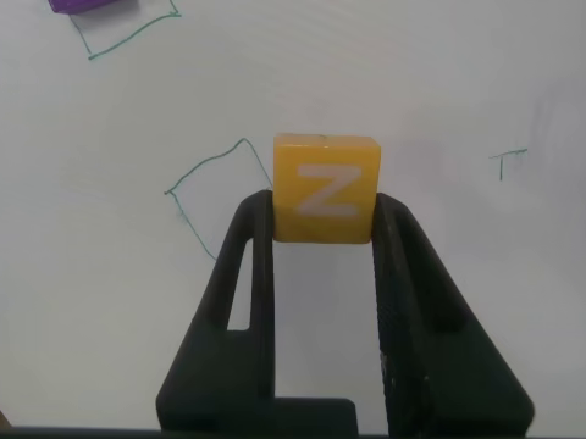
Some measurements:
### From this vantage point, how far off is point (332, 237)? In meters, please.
0.122

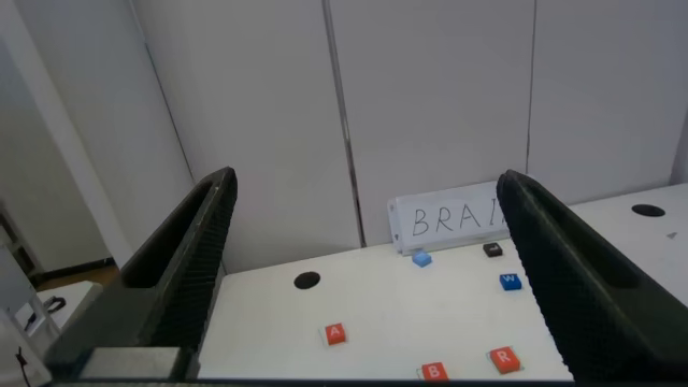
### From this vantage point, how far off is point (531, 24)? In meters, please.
0.688

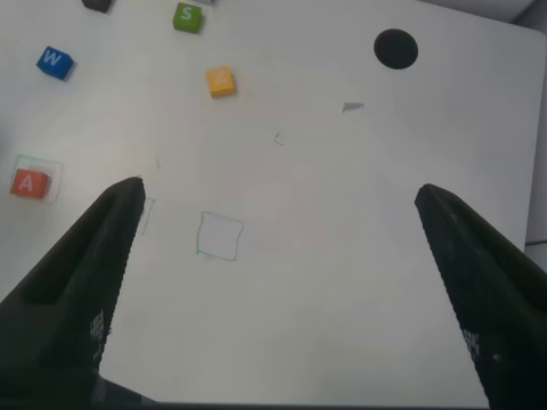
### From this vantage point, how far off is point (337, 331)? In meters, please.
0.424

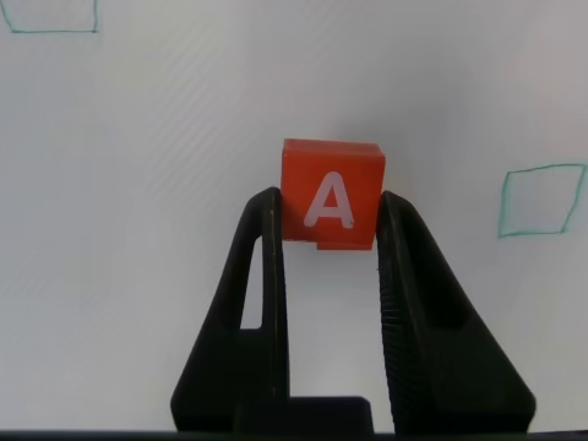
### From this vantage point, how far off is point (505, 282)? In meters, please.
0.238

